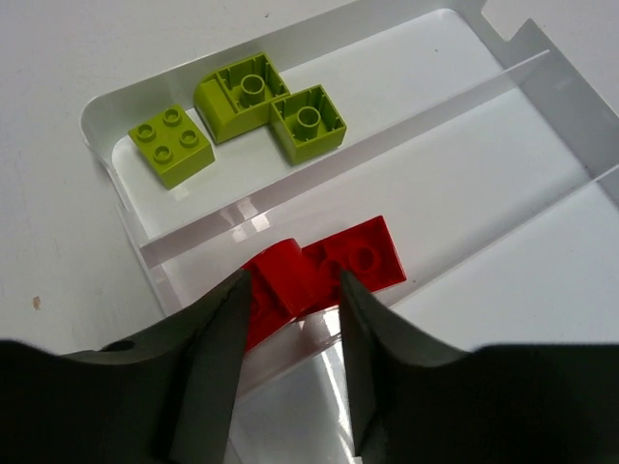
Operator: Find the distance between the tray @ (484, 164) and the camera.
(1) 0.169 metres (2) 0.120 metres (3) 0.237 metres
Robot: 3
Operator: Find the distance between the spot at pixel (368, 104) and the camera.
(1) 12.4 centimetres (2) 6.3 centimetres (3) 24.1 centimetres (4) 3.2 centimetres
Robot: 3
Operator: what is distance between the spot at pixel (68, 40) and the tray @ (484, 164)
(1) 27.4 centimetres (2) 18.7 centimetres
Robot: 1
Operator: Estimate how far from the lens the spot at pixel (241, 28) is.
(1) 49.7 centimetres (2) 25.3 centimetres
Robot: 2
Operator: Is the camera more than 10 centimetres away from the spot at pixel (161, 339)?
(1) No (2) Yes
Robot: 1
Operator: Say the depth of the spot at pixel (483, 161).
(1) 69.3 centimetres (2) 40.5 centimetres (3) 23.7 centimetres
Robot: 3
